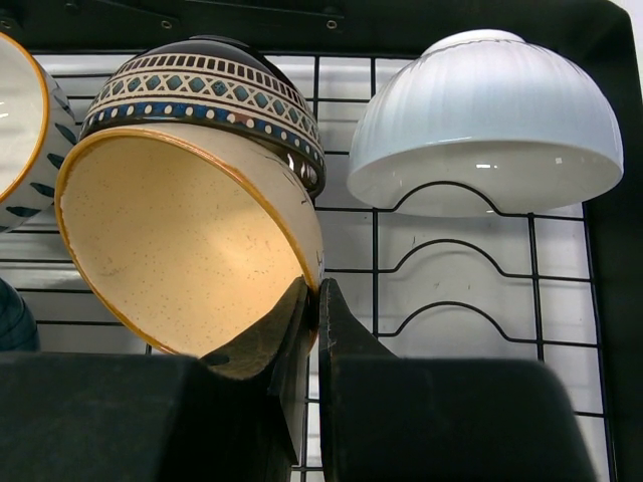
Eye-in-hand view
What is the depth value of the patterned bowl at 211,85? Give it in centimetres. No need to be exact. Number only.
15
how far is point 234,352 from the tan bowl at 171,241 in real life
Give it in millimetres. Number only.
117
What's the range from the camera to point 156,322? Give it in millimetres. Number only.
179
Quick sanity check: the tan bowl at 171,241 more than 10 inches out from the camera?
No
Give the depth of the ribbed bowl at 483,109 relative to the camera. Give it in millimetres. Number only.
133
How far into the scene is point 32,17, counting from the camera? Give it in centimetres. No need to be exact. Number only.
24
